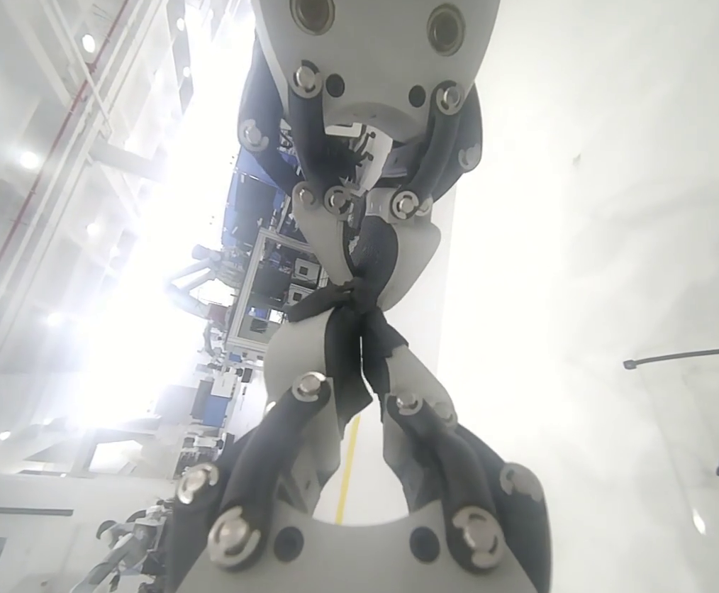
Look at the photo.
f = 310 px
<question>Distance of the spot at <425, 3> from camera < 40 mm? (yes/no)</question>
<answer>no</answer>
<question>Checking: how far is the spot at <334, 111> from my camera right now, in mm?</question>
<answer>105 mm</answer>
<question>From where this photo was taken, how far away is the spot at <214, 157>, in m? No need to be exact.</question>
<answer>5.77 m</answer>
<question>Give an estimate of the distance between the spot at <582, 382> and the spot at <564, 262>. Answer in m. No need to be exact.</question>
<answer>0.11 m</answer>
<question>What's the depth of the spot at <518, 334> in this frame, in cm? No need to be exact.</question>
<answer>31 cm</answer>
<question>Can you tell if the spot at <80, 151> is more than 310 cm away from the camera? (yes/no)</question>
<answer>yes</answer>
